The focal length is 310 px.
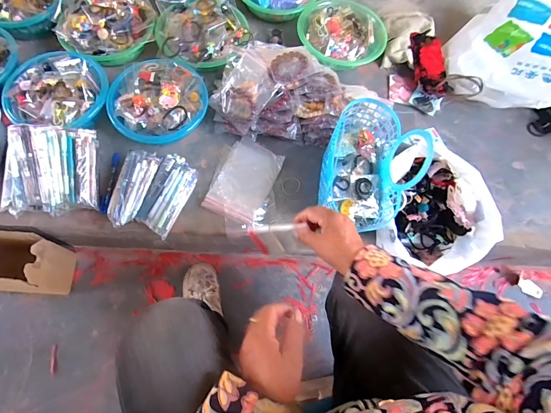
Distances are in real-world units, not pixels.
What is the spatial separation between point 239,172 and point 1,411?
757 mm

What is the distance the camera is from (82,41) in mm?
718

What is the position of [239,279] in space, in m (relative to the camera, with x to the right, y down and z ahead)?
(-0.099, 0.191, 0.828)

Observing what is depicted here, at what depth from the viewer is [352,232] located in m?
0.445

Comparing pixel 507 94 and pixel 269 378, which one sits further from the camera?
pixel 507 94

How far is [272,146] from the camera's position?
0.791 meters

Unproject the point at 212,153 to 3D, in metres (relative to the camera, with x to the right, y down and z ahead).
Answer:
(-0.155, -0.129, 0.753)

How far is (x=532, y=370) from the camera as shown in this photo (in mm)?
296

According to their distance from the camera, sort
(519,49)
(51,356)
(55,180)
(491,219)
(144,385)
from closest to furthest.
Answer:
(144,385), (55,180), (491,219), (51,356), (519,49)

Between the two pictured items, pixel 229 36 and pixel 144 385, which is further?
pixel 229 36

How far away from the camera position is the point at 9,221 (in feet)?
2.115

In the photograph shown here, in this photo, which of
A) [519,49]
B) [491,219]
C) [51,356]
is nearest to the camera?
[491,219]

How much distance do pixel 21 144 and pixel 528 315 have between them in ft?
2.634

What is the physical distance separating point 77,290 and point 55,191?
32.0 centimetres

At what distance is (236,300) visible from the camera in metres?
0.816

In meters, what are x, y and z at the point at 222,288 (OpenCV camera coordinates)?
(-0.144, 0.217, 0.828)

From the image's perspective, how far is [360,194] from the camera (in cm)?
65.0

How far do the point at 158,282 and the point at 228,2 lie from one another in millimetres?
762

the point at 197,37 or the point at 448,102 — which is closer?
the point at 197,37

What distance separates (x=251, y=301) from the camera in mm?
835

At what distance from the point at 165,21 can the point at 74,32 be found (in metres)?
0.220

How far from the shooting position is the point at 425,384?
1.391ft

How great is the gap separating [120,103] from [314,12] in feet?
1.920
